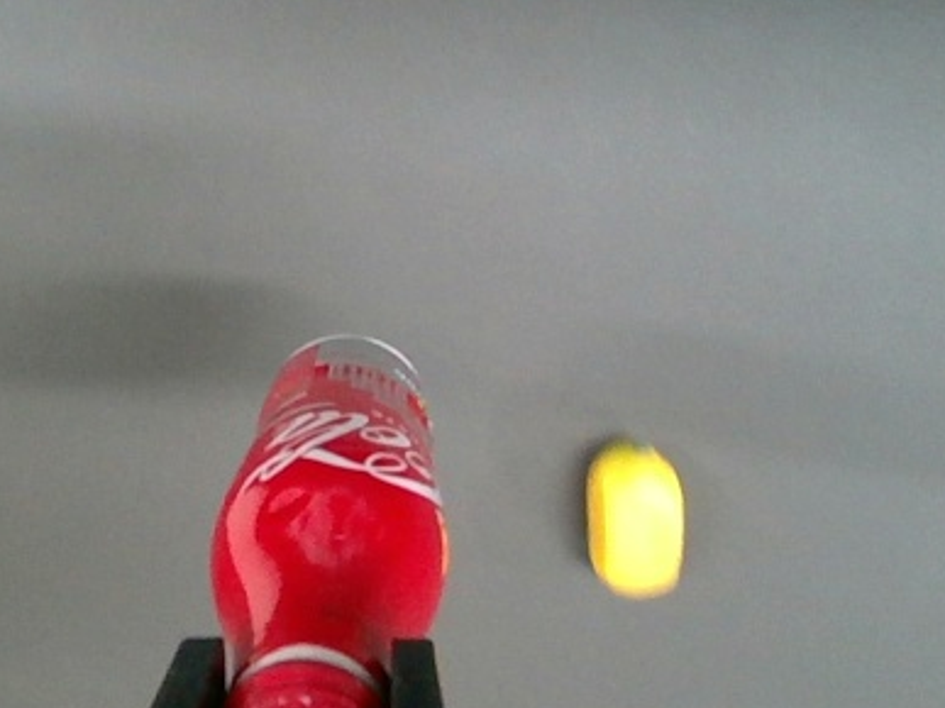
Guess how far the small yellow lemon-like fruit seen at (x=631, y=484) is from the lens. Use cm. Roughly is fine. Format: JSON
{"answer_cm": 47}

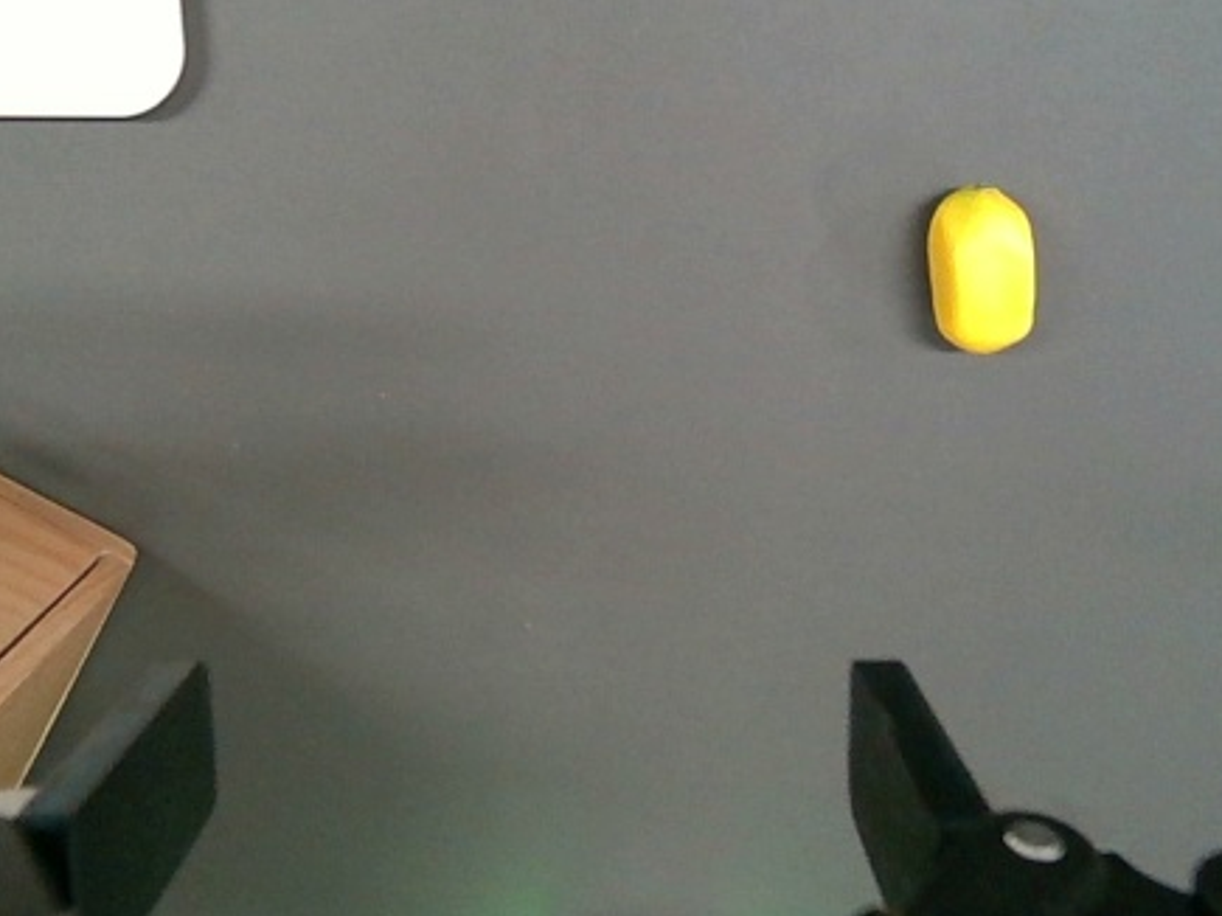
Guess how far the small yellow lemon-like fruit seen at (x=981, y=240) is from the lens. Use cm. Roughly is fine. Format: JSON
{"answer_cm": 51}

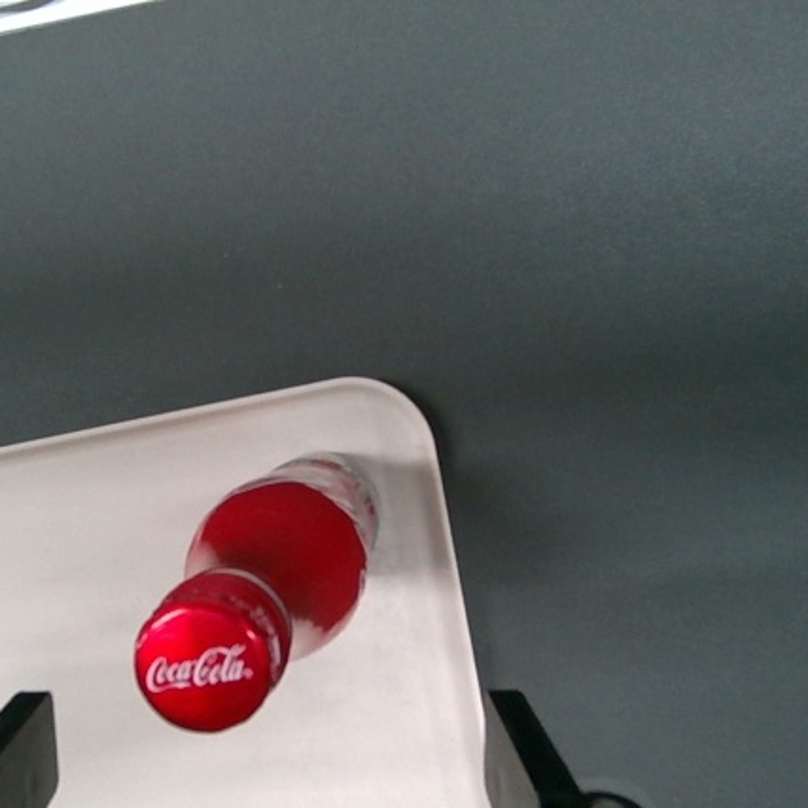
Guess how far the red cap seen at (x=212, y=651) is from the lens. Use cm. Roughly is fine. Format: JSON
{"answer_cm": 13}

